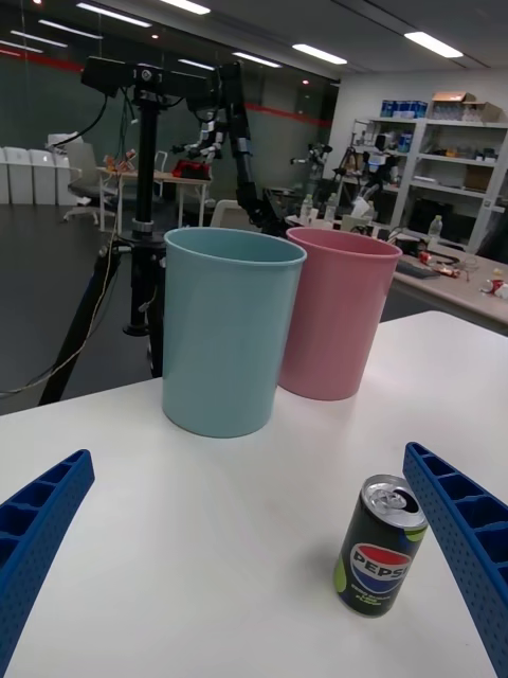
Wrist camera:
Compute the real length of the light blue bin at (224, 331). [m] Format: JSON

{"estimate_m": 0.269}

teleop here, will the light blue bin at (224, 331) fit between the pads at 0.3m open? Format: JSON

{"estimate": true}

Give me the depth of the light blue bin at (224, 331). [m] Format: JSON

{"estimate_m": 0.440}

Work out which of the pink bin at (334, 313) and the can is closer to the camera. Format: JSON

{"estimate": "can"}

